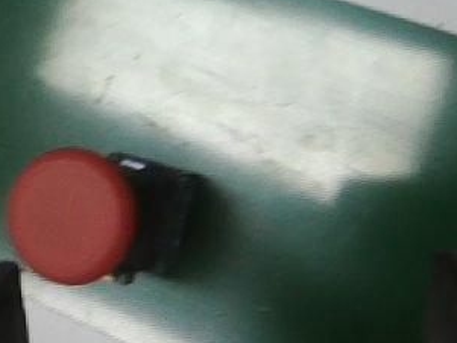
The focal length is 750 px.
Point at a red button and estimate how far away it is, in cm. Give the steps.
Location: (70, 214)
Endpoints: (70, 149), (70, 284)
Size in pixels = 284 − 149 = 135 px
Real size ≈ 3.6 cm
Depth = focal length × real size / size in pixels = 750 × 3.6 / 135 = 20.0 cm
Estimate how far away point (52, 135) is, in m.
0.29
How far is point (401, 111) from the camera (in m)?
0.26
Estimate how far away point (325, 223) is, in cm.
26.3
